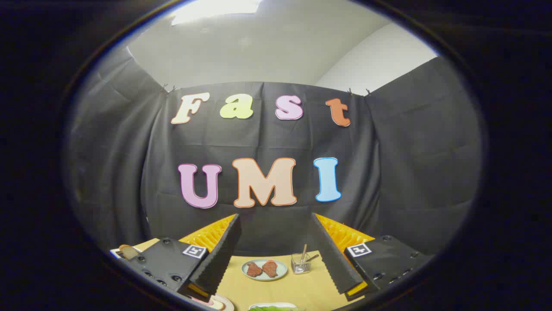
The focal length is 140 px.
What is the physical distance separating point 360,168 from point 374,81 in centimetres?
94.3

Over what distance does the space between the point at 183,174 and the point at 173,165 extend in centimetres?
10.0

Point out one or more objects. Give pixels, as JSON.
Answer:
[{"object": "small plate", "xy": [265, 269]}]

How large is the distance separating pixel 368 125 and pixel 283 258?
114.0cm

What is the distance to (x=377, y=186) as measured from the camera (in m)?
0.79

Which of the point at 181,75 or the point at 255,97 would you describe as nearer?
the point at 255,97

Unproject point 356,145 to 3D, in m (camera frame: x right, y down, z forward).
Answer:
(0.530, -0.120, 0.867)

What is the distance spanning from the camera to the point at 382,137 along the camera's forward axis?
2.666 feet

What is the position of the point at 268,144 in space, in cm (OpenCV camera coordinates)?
(-6.7, -10.9, 78.8)

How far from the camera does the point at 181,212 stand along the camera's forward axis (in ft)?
2.10

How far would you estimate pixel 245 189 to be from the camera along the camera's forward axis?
28.27 inches

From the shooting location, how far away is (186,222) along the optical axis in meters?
0.63

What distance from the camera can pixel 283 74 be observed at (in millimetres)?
1909

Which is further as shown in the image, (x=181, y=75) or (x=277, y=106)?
(x=181, y=75)

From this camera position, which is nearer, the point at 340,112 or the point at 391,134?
the point at 391,134

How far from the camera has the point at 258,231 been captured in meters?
0.69

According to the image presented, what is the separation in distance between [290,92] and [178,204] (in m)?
1.12

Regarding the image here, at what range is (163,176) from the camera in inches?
26.06
